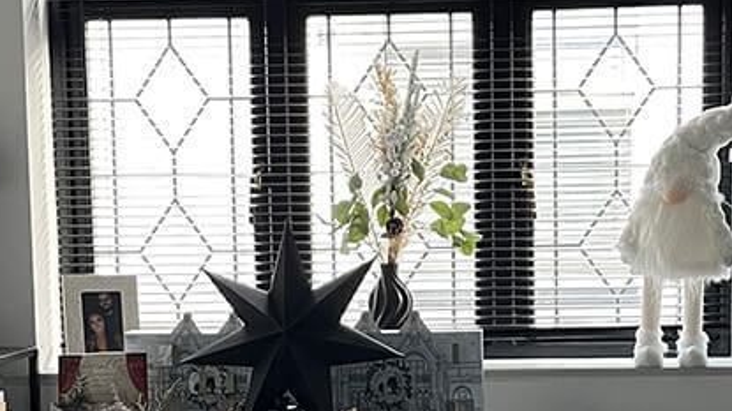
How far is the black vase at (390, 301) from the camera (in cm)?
302.1
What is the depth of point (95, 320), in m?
3.012
